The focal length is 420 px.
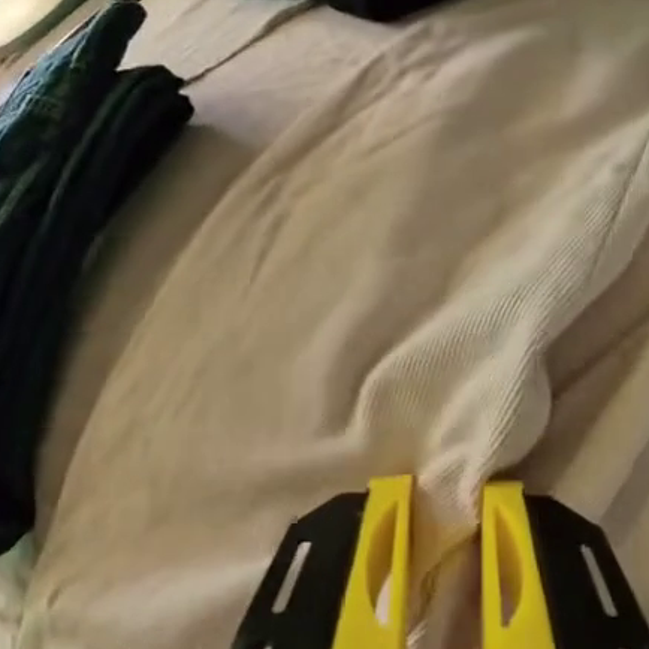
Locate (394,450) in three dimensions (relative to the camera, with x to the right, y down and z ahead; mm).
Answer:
(24, 44, 144)

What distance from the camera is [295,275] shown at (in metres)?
0.19

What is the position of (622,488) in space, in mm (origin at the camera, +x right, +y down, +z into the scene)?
(96, 48, 106)

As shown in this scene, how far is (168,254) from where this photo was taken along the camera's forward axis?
23.4 centimetres

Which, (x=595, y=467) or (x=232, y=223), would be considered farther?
(x=232, y=223)

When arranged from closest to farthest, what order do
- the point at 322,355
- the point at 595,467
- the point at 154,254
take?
the point at 595,467, the point at 322,355, the point at 154,254

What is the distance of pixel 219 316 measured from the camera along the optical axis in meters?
0.19

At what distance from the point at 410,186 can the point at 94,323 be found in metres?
0.18

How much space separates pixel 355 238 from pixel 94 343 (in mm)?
153

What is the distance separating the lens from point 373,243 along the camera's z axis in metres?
0.18

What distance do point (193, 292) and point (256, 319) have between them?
44 mm

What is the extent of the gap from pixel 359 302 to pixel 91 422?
152 mm

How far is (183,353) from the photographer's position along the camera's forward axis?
189mm

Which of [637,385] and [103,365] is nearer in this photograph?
[637,385]

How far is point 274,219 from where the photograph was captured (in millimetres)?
210

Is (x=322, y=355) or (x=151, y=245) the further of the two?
(x=151, y=245)

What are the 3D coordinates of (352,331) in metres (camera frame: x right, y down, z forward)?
(0.010, 0.002, 0.165)

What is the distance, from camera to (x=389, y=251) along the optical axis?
0.582 ft

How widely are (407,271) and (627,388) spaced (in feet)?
0.31

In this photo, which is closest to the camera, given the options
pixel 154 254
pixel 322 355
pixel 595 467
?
pixel 595 467

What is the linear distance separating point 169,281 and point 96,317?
0.182ft

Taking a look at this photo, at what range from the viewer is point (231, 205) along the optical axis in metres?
0.23

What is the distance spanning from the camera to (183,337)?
0.20 m
